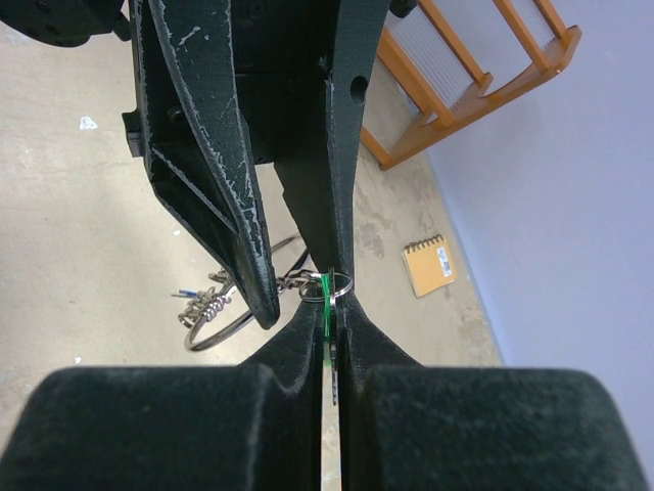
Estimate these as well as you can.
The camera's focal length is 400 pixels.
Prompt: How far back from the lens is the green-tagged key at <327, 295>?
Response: ~128 millimetres

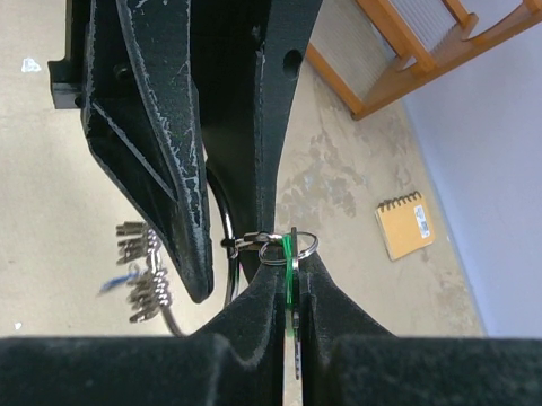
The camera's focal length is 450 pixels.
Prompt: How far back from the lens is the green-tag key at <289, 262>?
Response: ~126 millimetres

